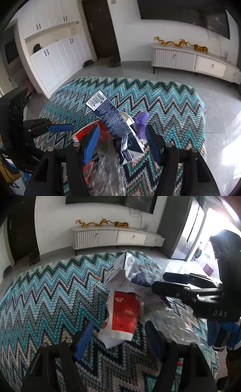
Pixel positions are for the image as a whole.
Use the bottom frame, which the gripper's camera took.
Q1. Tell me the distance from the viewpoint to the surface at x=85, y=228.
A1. 910 mm.

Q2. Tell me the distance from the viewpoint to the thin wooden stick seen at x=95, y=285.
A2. 210 mm.

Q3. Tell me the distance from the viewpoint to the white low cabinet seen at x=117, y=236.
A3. 1197 mm.

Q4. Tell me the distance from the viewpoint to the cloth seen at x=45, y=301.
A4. 157 mm.

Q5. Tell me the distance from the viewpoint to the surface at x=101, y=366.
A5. 111 mm.

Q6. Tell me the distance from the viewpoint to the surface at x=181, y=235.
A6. 1222 mm.

